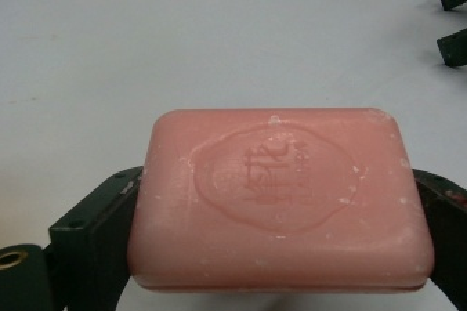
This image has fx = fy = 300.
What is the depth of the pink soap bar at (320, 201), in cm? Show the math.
True size ≈ 7.1 cm
Edge pixels: (138, 201), (419, 201)
Apparent size = 419 − 138 = 281 px
Depth = focal length × true size / apparent size = 300 × 7.1 / 281 = 7.6 cm
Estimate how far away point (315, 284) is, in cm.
6.9
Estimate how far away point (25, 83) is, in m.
0.209
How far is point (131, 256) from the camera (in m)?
0.073
